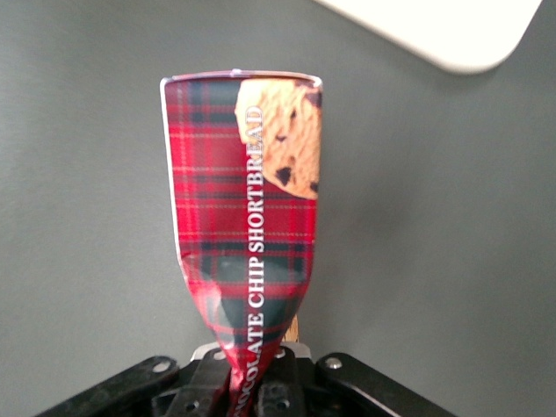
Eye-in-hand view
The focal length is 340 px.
The box near (x=246, y=227) — depth, in inches? No need to be exact. Reply in plain English.
Answer:
4in.
Tell me which of the point at (x=189, y=150) and the point at (x=73, y=203) sits nearer to the lens. Reply in plain English.
Answer:
It looks like the point at (x=189, y=150) is nearer.
From the camera's point of view, is the point at (x=134, y=99) more than 5.6in away? Return a boolean.
Answer:
true
depth from camera for the point at (x=134, y=148)
(in inches) No need to be exact. Reply in plain English.
Answer:
Looks like 8in.
